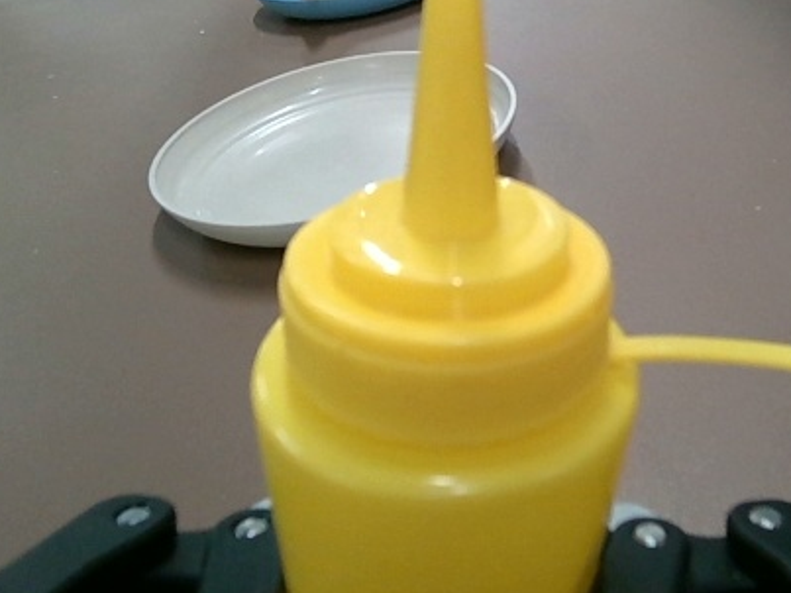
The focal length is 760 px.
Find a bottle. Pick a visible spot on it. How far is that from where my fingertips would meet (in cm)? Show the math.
Where the fingertips would meet: pixel (461, 469), depth ≈ 16.4 cm
Bottle: pixel (448, 395), depth ≈ 7.8 cm
Ahead = object depth - fingertip depth = 7.8 - 16.4 = -8.6 cm
Right of the fingertips ≈ 0.4 cm
Down from the fingertips ≈ -3.9 cm
Total distance = sqrt(ahead^2 + right^2 + down^2) = sqrt((-8.6)^2 + 0.4^2 + (-3.9)^2) = 9.5 cm
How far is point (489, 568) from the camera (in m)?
0.084
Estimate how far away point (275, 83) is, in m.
0.483
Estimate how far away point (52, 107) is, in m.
0.577
